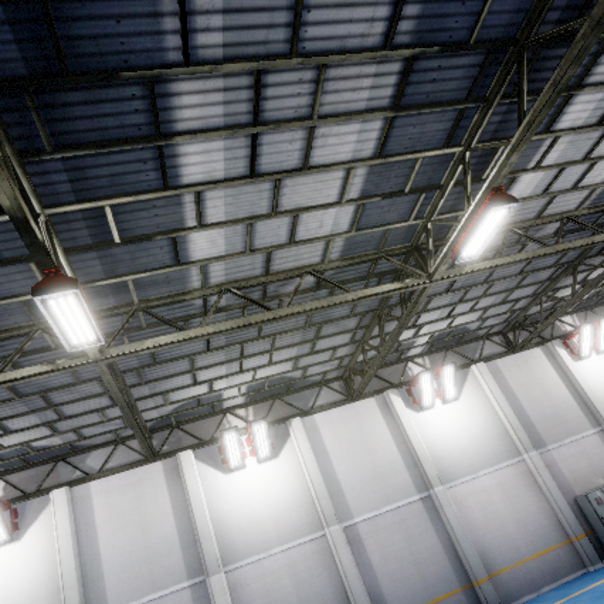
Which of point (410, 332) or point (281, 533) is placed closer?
point (281, 533)

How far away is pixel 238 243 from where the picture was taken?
9125 millimetres

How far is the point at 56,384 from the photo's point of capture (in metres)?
10.9

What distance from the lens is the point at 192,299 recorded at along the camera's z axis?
32.1 ft

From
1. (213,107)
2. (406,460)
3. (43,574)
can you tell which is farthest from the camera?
(406,460)

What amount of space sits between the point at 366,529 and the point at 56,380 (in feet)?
34.8

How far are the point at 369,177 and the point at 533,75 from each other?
3.17 meters

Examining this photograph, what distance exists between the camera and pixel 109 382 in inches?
369

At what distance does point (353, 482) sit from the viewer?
50.3 feet

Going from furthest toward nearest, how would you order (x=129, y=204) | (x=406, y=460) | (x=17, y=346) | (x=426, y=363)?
1. (x=426, y=363)
2. (x=406, y=460)
3. (x=17, y=346)
4. (x=129, y=204)

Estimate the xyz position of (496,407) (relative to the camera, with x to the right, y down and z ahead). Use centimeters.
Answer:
(761, 420, 1764)

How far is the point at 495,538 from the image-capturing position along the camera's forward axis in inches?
588

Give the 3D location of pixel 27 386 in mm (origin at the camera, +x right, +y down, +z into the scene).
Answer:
(-6584, 2052, 10531)

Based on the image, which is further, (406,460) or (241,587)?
(406,460)

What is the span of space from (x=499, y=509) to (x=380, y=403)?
548 centimetres

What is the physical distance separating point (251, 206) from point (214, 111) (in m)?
2.03

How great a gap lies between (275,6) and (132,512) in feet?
45.7

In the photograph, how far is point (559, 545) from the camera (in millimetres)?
15111

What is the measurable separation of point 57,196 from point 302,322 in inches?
290

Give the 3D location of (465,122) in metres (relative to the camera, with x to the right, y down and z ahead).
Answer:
(2.96, -3.20, 8.72)

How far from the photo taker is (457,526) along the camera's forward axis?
48.4 feet

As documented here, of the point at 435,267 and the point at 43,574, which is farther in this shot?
the point at 43,574

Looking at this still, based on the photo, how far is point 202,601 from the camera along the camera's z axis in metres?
12.6
